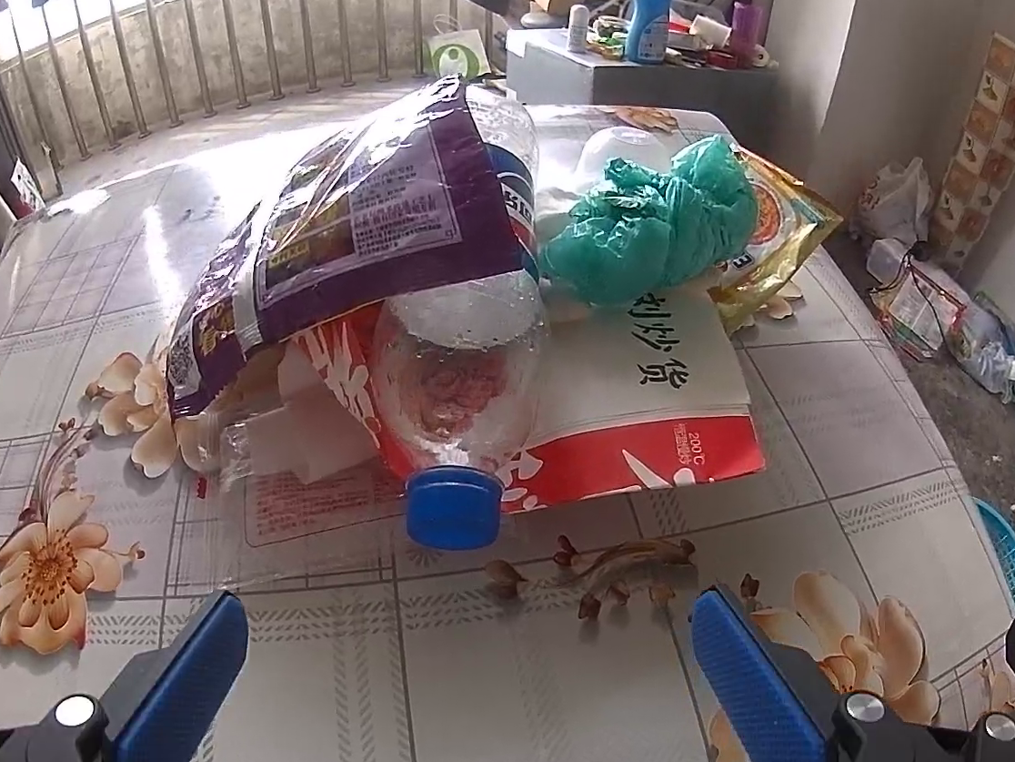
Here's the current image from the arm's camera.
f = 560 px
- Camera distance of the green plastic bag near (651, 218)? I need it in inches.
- Approximately 7.7 inches.
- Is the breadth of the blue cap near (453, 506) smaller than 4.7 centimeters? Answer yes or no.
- yes
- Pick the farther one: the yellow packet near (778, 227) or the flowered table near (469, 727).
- It would be the yellow packet.
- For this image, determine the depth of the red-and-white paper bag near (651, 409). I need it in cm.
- Roughly 20.1 centimeters from the viewpoint.
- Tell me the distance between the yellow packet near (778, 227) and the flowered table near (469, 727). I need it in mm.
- Somewhere around 291 millimeters.
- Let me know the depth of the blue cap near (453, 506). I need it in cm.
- The camera is 17.4 centimeters from the blue cap near (453, 506).
